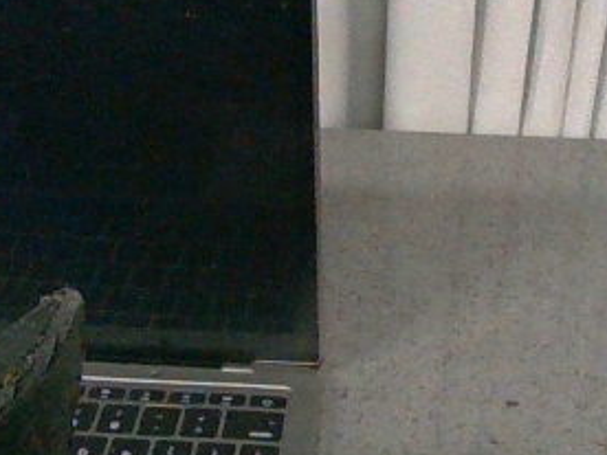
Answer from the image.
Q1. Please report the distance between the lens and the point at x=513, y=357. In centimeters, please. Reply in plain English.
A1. 44.9 cm or so.

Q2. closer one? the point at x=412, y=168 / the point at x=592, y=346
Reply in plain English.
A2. It looks like the point at x=592, y=346 is nearer.

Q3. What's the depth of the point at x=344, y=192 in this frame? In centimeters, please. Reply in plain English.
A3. About 56.7 cm from the camera.

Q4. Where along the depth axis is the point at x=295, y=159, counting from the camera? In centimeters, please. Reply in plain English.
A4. The point at x=295, y=159 sits about 35.7 cm away.

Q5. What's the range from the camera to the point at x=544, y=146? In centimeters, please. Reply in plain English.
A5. Its depth is about 60.3 cm.

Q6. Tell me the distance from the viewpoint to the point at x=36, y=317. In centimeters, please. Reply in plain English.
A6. It's roughly 9.2 cm from the lens.

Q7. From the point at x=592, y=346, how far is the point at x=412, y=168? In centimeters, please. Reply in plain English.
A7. roughly 18.5 cm

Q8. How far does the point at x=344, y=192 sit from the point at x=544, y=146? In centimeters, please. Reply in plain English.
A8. Around 15.1 cm, point to point.

